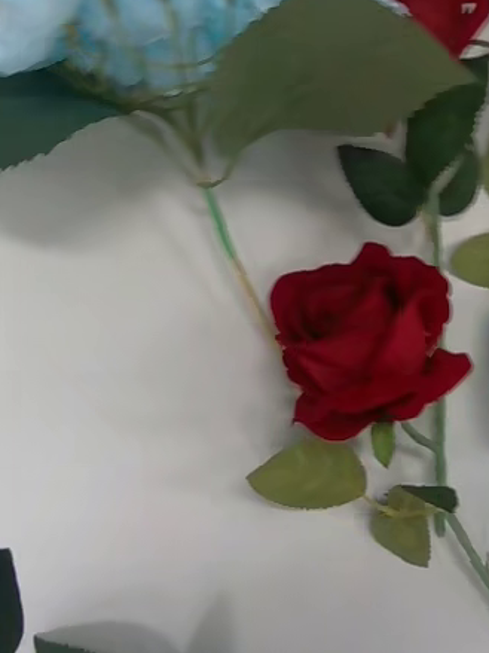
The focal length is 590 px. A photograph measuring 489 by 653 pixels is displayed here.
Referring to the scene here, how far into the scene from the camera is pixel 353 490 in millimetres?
303

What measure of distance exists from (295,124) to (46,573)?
0.234 meters

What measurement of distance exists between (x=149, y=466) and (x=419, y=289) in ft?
0.504

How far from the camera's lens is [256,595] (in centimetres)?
31.5

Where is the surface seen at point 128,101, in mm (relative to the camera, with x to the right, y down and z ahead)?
(-50, -97, 247)

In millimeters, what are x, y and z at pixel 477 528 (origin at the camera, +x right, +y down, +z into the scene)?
(138, 119, 347)

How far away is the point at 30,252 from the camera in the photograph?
266mm

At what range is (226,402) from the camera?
298mm

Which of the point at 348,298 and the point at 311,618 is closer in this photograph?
the point at 348,298

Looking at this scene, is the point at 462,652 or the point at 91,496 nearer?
the point at 91,496

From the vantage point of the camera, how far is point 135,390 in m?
0.286

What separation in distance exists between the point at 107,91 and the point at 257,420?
0.172 meters

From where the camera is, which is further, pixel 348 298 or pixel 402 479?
pixel 402 479

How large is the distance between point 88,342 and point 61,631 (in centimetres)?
13.7

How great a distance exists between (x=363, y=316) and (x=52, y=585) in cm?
19.2

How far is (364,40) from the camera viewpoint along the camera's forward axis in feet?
0.636

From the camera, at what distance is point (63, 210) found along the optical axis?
0.267 m

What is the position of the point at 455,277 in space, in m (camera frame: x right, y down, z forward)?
(0.120, -0.028, 0.323)

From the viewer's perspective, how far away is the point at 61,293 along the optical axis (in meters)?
0.272

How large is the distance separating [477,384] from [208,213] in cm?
18.5

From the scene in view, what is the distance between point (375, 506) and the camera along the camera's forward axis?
0.321 metres

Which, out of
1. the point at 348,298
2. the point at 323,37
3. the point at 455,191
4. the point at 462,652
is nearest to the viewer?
the point at 323,37

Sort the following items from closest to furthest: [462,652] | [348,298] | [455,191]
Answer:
[348,298] < [455,191] < [462,652]
